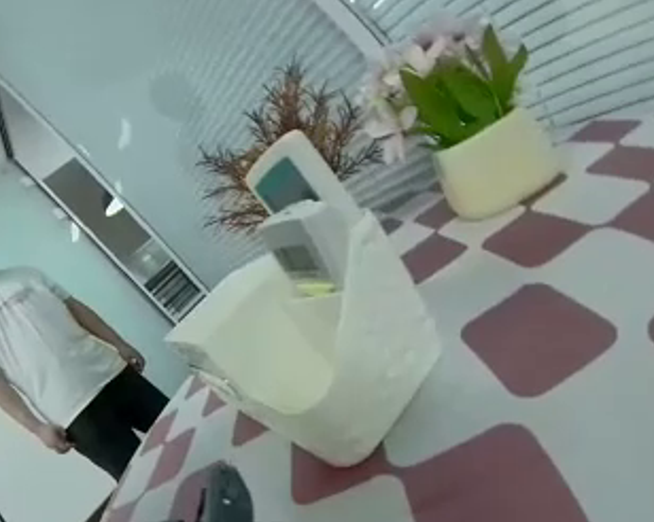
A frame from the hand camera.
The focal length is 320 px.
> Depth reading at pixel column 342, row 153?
454 millimetres
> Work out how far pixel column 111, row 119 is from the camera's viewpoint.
912 millimetres
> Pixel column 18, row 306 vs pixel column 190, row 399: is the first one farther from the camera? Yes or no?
Yes
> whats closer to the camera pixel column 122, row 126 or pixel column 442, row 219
Pixel column 442, row 219
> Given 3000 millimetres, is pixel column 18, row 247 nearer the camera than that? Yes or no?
Yes
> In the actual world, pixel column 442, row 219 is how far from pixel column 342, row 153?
150 millimetres
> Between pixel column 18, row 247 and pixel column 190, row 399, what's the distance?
2030 millimetres
